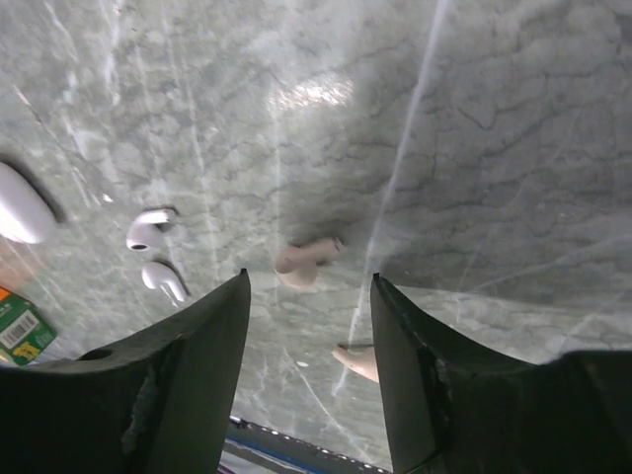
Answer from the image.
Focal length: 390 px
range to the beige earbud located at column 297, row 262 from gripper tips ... 0.4 in
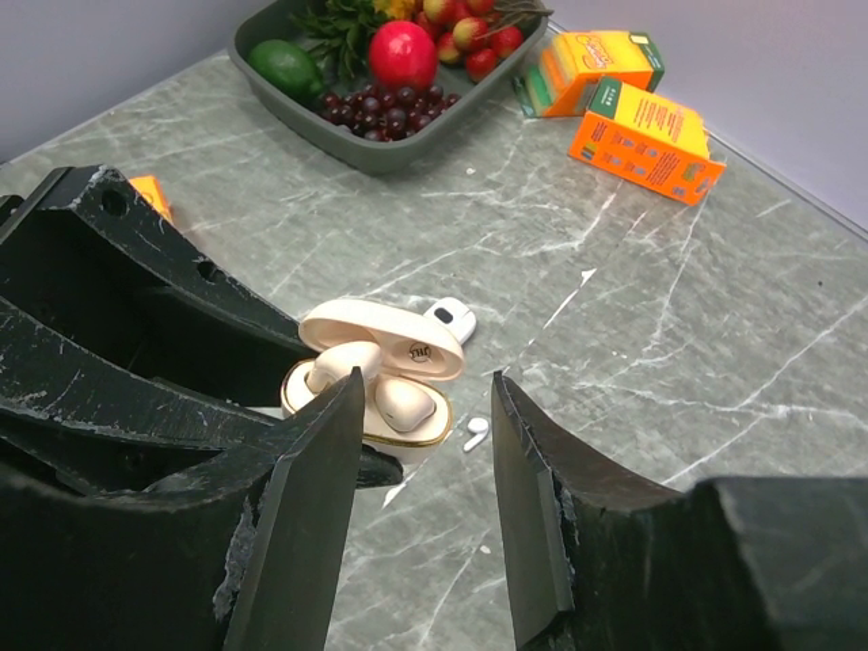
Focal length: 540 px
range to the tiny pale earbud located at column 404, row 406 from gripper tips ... 0.6 in
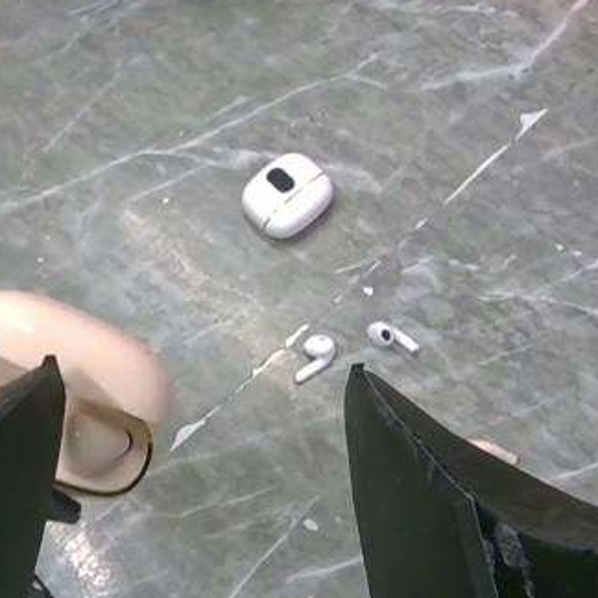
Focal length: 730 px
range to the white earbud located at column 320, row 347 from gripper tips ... 11.1 in
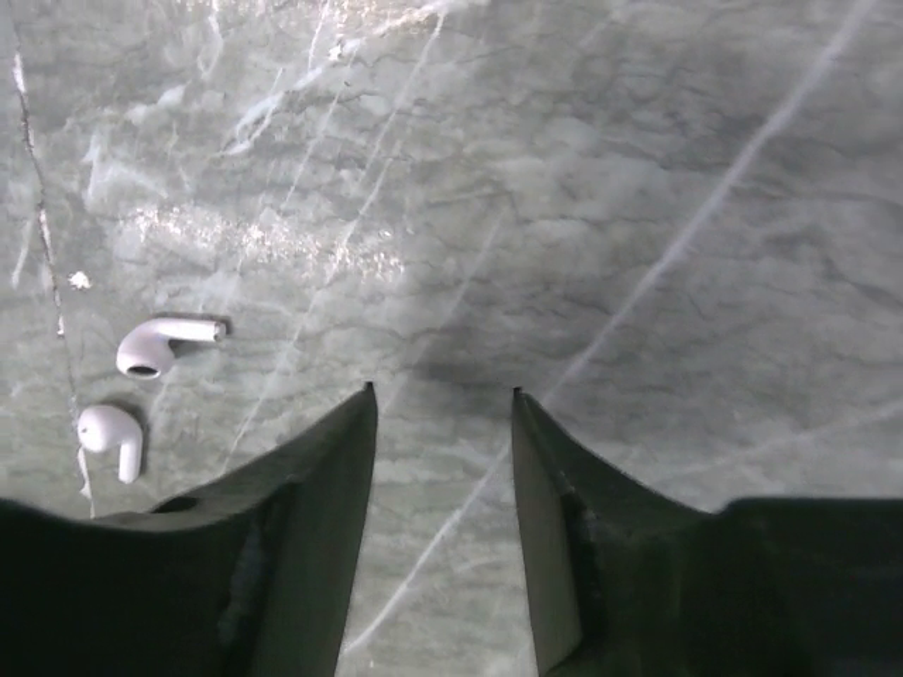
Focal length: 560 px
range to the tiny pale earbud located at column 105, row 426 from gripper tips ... 4.4 in
